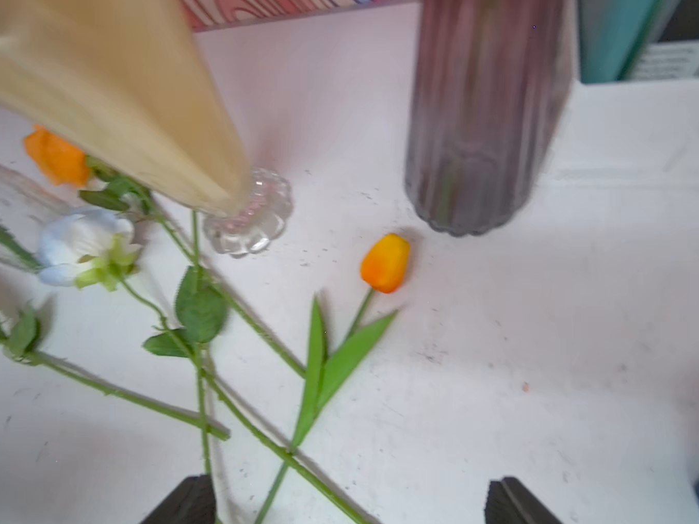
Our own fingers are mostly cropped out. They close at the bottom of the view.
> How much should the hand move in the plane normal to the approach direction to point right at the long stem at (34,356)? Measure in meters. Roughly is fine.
0.33 meters to the left, then 0.11 meters down
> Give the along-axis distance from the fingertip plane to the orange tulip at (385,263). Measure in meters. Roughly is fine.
0.19 meters
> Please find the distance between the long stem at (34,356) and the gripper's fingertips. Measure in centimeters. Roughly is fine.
41 centimeters
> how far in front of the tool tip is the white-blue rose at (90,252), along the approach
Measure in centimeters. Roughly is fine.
24 centimeters
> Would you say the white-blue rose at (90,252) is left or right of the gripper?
left
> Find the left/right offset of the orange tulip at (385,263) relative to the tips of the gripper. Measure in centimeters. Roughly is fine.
2 centimeters to the right
